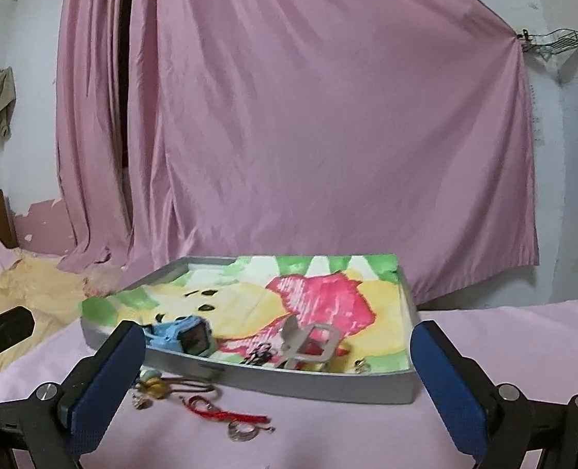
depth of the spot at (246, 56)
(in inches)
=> About 41.0 in from the camera.
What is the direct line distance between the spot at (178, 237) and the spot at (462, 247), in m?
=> It's about 0.976 m.
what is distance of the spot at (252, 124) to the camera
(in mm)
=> Approximately 1068 mm.
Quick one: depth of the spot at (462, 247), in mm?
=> Roughly 978 mm from the viewpoint.
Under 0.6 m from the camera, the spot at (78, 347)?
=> yes
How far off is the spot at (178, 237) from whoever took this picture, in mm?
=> It's roughly 1036 mm from the lens.
